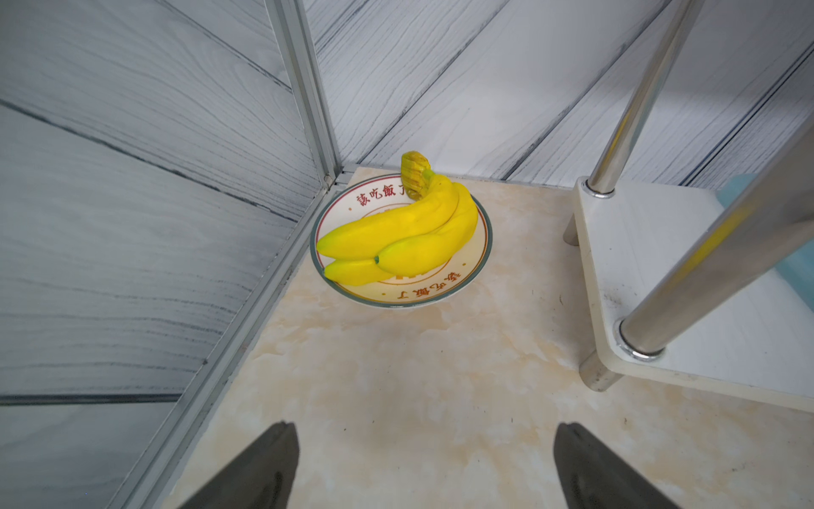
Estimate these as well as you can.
Q1. How much lateral travel brings the tool tip in line with the plate at (480, 259) (cm)?
A1. 6.4 to the right

Q2. Does the TCP fall short of the plate at (480, 259) after 40cm along its heading? (yes/no)
A2. No

